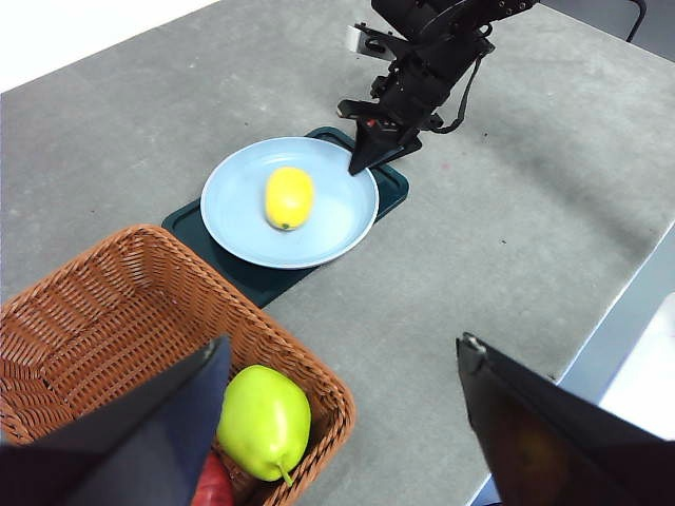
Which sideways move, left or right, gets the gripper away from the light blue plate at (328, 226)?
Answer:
right
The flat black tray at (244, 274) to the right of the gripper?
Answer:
no
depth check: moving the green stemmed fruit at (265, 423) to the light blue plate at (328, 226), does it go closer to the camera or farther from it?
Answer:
farther
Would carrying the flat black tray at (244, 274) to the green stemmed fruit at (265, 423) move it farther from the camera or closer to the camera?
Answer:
closer
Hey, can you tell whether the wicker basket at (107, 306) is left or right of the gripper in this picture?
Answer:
left
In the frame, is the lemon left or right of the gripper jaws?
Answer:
left
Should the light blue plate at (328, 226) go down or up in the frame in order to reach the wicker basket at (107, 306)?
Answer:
down
